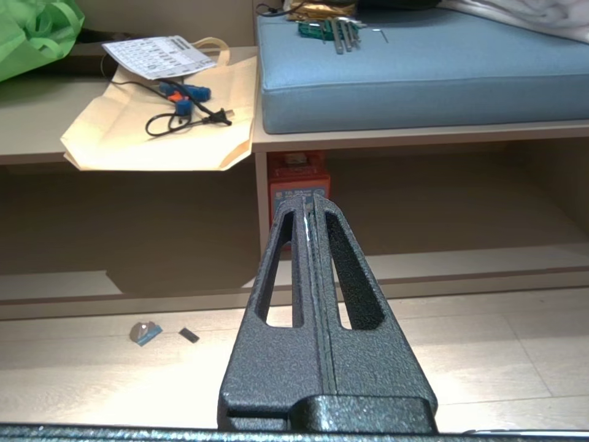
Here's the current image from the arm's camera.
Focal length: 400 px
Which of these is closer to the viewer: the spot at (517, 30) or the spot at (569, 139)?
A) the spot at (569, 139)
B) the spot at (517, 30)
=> B)
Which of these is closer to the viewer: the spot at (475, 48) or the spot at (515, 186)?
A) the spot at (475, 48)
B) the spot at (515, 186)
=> A)
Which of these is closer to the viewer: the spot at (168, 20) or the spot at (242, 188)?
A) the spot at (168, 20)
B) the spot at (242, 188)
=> A)
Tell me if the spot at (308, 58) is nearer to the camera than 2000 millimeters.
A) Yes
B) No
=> A)
